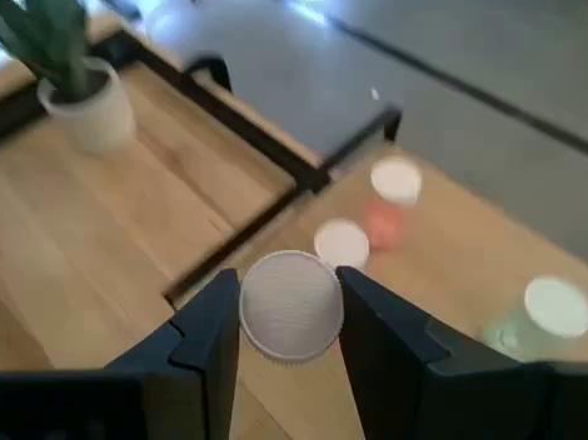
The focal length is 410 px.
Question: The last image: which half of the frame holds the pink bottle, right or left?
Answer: right

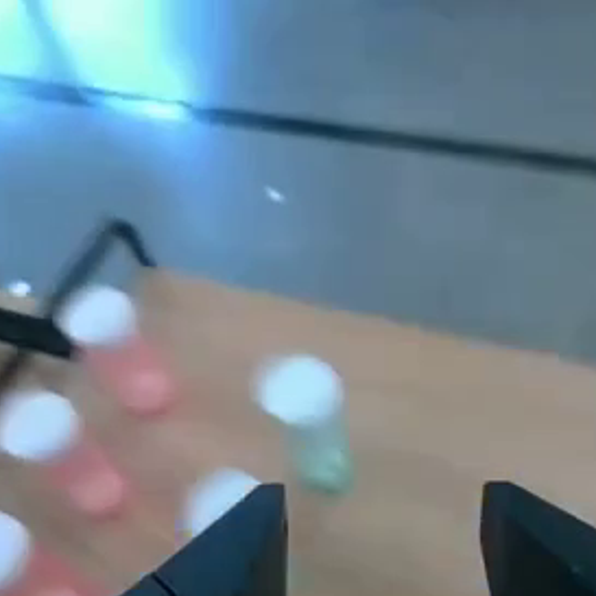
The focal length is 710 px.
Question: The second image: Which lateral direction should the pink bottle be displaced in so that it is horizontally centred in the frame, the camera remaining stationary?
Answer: right

